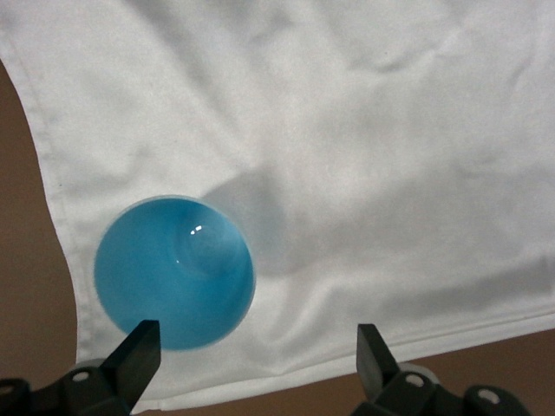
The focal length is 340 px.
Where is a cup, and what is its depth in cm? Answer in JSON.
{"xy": [173, 272], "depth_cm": 22.8}
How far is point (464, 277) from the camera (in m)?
0.242
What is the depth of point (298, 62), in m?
0.227
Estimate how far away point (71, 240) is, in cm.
23.7
